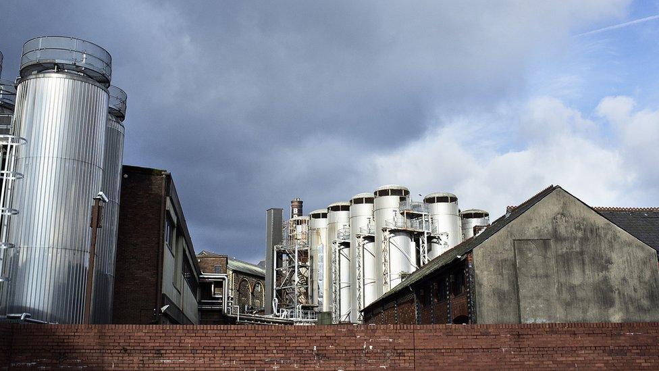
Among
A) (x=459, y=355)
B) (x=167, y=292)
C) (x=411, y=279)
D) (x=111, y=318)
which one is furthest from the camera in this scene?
(x=411, y=279)

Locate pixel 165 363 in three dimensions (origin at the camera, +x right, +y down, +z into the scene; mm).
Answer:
(-3677, 3988, 14312)

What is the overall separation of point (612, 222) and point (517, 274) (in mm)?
4407

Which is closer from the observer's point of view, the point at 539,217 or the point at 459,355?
the point at 459,355

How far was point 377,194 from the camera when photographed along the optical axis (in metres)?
50.5

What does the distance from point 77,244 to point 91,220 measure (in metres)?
1.93

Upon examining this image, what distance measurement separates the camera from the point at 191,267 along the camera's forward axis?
41.7 meters

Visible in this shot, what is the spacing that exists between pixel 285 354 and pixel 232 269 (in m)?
65.2

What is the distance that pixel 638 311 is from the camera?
24359mm

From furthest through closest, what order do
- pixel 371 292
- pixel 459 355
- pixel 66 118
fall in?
pixel 371 292 > pixel 66 118 > pixel 459 355

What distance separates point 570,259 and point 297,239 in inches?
1616

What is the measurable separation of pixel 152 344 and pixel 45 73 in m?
9.00

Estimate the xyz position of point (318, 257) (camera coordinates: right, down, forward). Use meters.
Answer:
(-1.07, 6.84, 60.94)

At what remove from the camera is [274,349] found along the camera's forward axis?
14539 millimetres

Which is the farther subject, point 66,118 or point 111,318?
point 111,318

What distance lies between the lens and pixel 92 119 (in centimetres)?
1877

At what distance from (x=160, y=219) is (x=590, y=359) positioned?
16197mm

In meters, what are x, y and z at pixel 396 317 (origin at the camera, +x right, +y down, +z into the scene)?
(3.77, 7.40, 35.81)

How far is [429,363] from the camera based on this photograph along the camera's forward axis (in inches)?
580

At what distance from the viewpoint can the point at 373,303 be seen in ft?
135

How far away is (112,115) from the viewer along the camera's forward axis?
76.7ft

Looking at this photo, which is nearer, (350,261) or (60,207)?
(60,207)

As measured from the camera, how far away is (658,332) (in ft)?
50.0
